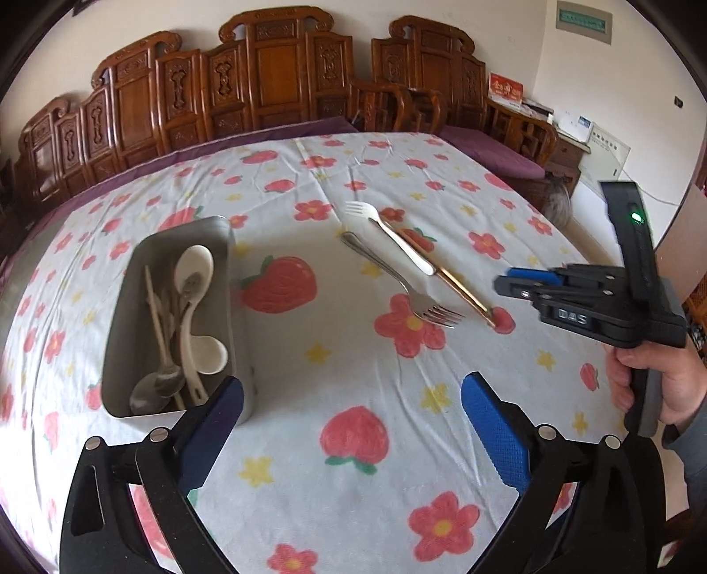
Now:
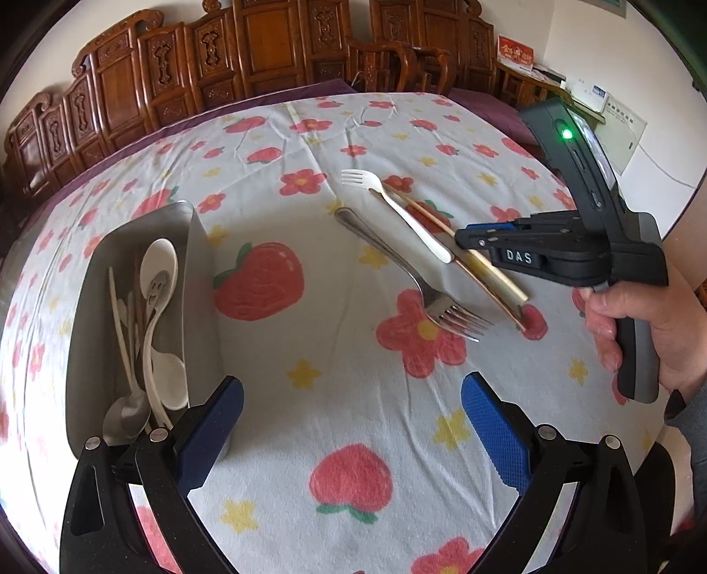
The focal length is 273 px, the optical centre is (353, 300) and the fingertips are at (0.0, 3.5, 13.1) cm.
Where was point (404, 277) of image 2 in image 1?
[396, 285]
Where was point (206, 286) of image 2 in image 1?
[236, 286]
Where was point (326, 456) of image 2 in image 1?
[334, 416]
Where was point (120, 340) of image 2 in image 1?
[156, 325]
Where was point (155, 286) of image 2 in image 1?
[189, 284]
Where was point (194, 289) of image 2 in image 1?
[231, 288]
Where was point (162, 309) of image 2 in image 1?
[197, 302]
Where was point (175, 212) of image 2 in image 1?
[211, 225]
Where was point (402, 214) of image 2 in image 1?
[395, 238]
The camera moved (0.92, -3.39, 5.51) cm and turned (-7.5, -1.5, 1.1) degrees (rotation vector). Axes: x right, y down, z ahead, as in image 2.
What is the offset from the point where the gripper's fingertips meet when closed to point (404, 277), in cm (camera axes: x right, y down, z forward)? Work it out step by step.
Match in image 1: (396, 285)
Lens distortion: small
With the camera's turn undone = (396, 285) rotated by (7.5, 1.5, -1.1) degrees = (403, 248)
Shift in y = 248 - 277 = -29 px
Pixels from centre = 248 - 300 = -52 px
Depth = (focal length * move down - pixels from centre * move ahead) / shift = (273 * (-3.39) - (-52) * 5.51) / (-29) = (-925.47 - (-286.52)) / (-29) = -638.95 / (-29) = 22.0 cm
Right of the camera = (x - centre x) * depth / focal length = (404 - 353) * 22.0 / 273 = 4.1 cm
Down from the camera = (y - centre y) * depth / focal length = (277 - 300) * 22.0 / 273 = -1.9 cm
Offset = (right, down, depth) - fingertips = (4.1, -1.9, 22.0) - (0.0, 3.5, 13.1) = (4.1, -5.4, 8.9) cm
Would closing now pinch that exact spot? no
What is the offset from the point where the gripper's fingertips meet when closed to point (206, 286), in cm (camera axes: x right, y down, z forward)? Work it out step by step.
Match in image 1: (236, 286)
Lens distortion: too large to triangulate
Estimated depth: about 18.6 cm
Right of the camera: about -11.2 cm
Down from the camera: about -1.1 cm
Offset = (right, down, depth) - fingertips = (-11.2, -1.1, 18.6) - (0.0, 3.5, 13.1) = (-11.2, -4.6, 5.5) cm
Would closing now pinch that exact spot? no
